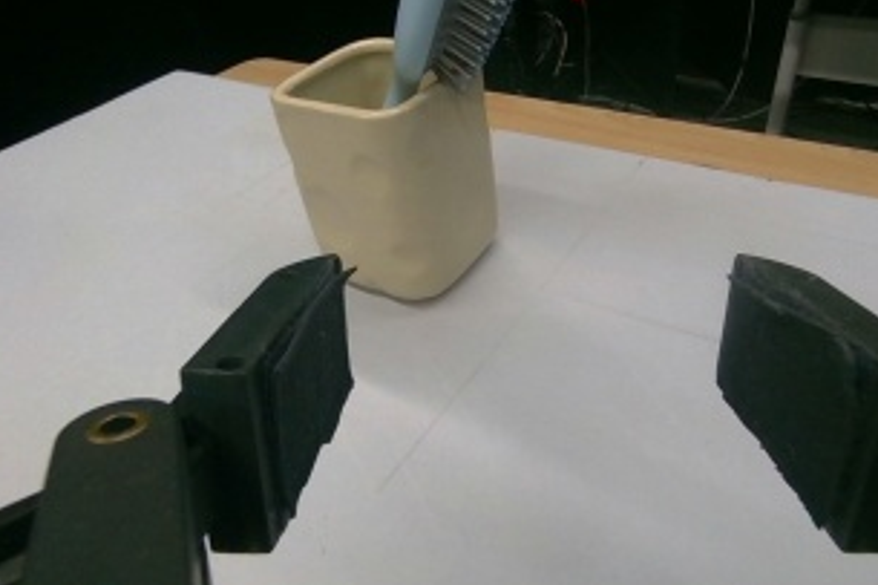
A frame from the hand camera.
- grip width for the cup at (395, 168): 4 in.
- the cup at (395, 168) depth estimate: 11 in.
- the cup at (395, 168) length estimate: 5 in.
